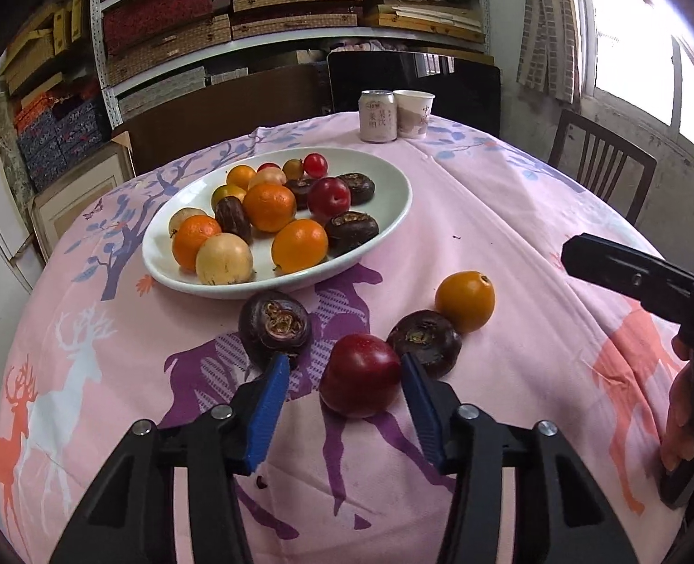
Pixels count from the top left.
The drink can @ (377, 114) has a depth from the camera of 39.6 centimeters.
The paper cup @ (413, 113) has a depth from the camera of 40.5 centimeters.
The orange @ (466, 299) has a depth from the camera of 14.8 centimeters.
